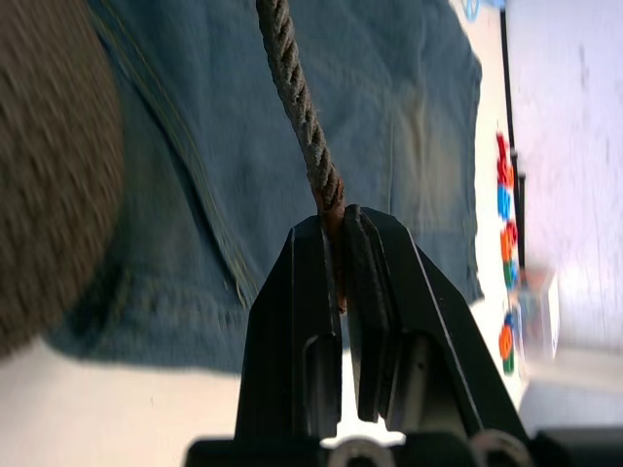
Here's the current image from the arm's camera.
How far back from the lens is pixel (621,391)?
approx. 0.545m
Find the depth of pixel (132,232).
approx. 0.126m
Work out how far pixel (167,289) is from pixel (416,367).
approx. 0.102m
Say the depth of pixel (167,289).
approx. 0.137m
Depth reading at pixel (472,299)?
approx. 0.420m
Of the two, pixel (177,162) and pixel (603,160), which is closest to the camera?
pixel (177,162)
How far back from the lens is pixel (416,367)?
approx. 0.061m
